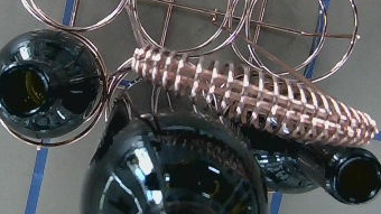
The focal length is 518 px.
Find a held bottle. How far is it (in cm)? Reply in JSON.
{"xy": [177, 186], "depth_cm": 17.3}
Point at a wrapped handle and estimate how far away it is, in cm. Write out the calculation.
Pixel: (255, 98)
Opposite edges: (131, 58), (376, 134)
Span in the image = sqrt((376 - 131)^2 + (134 - 58)^2) = 257 px
Actual span ≈ 9.5 cm
Depth = focal length * actual span / span in the image = 518 * 9.5 / 257 = 19.1 cm
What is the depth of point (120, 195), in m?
0.182
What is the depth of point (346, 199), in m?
0.256
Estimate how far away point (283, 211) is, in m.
0.524
